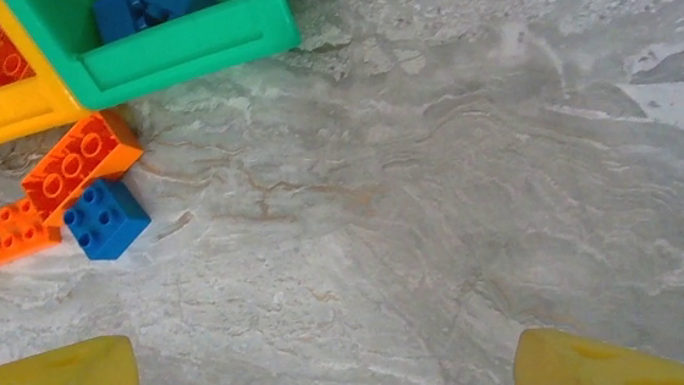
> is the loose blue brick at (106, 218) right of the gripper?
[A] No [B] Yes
A
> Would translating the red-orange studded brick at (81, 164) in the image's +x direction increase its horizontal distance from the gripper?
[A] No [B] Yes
A
